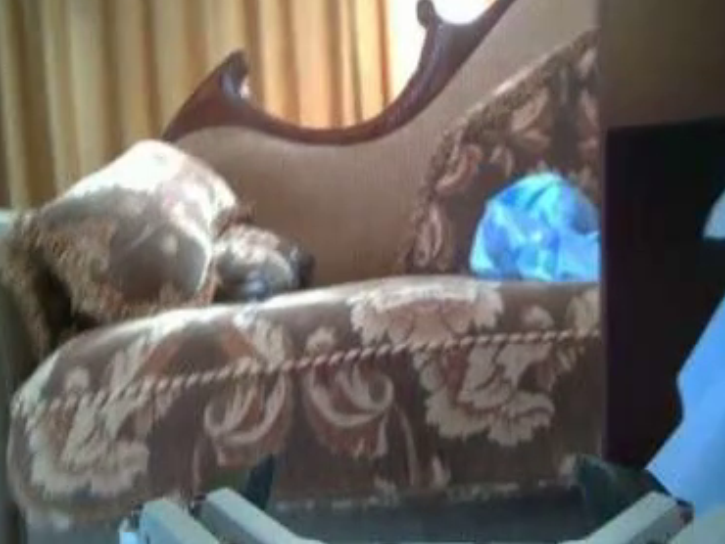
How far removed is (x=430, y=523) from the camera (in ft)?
3.288

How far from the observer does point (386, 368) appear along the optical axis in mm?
941

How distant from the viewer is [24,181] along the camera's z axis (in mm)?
2731

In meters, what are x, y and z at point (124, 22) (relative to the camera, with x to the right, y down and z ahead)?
(-0.958, -0.758, 2.601)

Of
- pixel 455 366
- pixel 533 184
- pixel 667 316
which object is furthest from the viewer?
pixel 533 184

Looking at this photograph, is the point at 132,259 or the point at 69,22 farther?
the point at 69,22

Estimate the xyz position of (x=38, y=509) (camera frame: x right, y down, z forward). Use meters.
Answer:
(-0.496, 0.274, 0.997)

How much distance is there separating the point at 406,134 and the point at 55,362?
3.688 ft

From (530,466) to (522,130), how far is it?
808 mm

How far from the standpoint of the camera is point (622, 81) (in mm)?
546

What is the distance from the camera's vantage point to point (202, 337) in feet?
3.309

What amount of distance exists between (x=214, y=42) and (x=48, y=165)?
2.721 feet

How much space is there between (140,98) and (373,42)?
3.244 feet

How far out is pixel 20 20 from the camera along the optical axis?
262.1 cm

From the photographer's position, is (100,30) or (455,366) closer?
(455,366)

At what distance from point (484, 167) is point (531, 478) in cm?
74.2

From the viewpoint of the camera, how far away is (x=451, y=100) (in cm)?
185.4

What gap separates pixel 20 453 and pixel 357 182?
41.30 inches

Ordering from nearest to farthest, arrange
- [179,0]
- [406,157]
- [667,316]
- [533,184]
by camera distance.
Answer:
[667,316] → [533,184] → [406,157] → [179,0]

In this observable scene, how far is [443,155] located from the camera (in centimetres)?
156.3

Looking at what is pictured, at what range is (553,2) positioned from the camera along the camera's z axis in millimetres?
1822

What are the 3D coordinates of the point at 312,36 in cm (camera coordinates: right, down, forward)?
(-19.1, -69.5, 250.3)

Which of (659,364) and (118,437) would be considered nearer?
(659,364)
